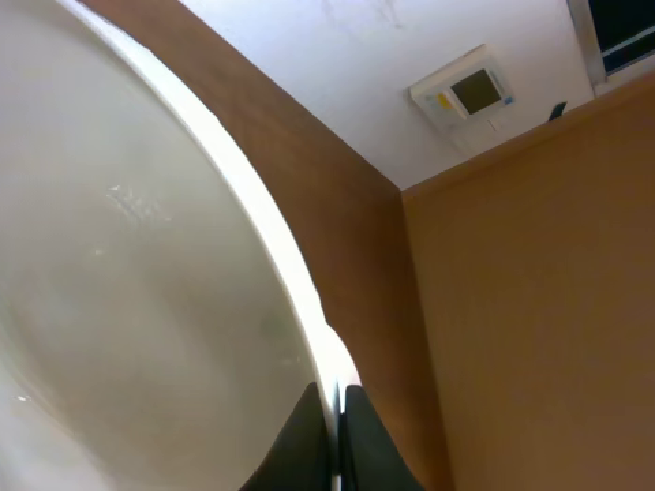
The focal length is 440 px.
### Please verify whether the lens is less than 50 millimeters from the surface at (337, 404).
nope

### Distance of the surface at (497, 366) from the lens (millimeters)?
679 millimeters

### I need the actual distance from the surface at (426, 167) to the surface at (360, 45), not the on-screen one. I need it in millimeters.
295 millimeters

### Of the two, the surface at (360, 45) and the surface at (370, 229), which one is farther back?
the surface at (370, 229)

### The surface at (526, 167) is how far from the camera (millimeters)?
742 millimeters

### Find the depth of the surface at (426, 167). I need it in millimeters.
820 millimeters

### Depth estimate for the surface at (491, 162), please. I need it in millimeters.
780 millimeters

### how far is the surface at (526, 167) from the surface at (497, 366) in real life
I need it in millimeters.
334 millimeters

